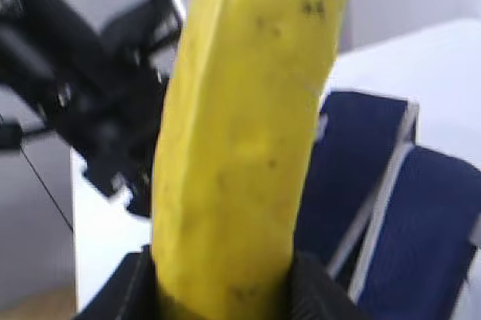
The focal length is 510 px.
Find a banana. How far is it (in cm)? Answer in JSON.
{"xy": [260, 33], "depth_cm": 9.4}
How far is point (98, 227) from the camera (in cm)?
63.6
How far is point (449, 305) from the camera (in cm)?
22.4
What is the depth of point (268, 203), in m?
0.098
